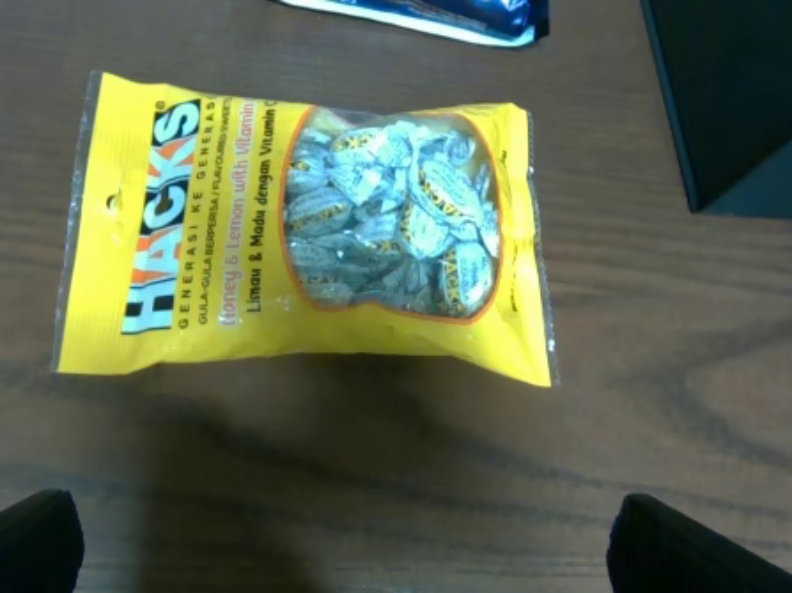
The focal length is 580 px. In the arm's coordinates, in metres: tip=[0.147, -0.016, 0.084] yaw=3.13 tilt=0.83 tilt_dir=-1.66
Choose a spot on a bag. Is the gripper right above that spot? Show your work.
Bag: at (291, 229)
Spot straight below the gripper: (309, 531)
Gap right in the picture ≈ -0.011 m
Gap up in the picture ≈ 0.091 m
Picture right, in the arm's axes = (cos(yaw), sin(yaw)) = (cos(3.13), sin(3.13)) = (-1.000, 0.012)
Picture up, in the arm's axes = (-sin(yaw), cos(yaw)) = (-0.012, -1.000)
Move = gap right × picture right + gap up × picture up = -0.011 × (-1.000, 0.012) + 0.091 × (-0.012, -1.000) = (0.010, -0.091) m
New position = tip + move = (0.147, -0.016) + (0.010, -0.091) = (0.157, -0.107) m
Distance to move = √(0.010² + (-0.091)²) = 0.092 m
Lined up (within 0.02 m)? 0.092 ≥ 0.02, so no
